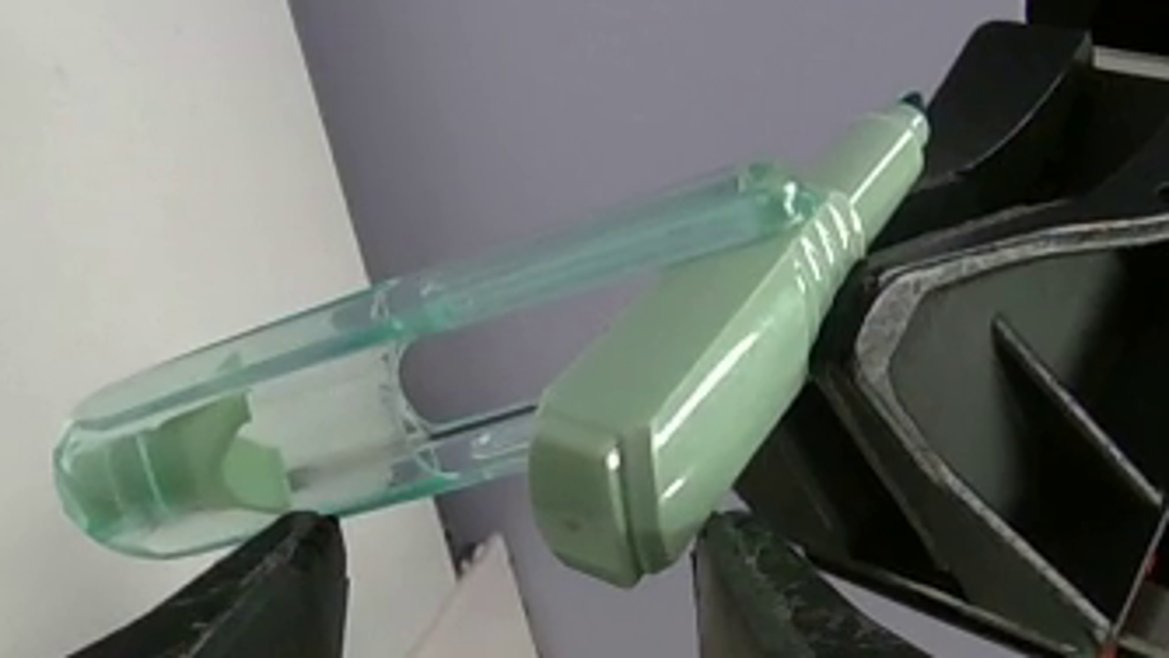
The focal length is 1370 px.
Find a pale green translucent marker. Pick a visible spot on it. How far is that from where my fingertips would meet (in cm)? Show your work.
Where the fingertips would meet: pixel (512, 530), depth ≈ 14.9 cm
Pale green translucent marker: pixel (288, 414), depth ≈ 14.8 cm
Ahead = object depth - fingertip depth = 14.8 - 14.9 = -0.1 cm
Right of the fingertips ≈ -2.4 cm
Down from the fingertips ≈ -1.3 cm
Distance = sqrt(ahead^2 + right^2 + down^2) = sqrt((-0.1)^2 + (-2.4)^2 + (-1.3)^2) = 2.7 cm
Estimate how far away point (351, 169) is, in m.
0.649
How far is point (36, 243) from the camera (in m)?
0.364
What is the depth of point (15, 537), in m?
0.332
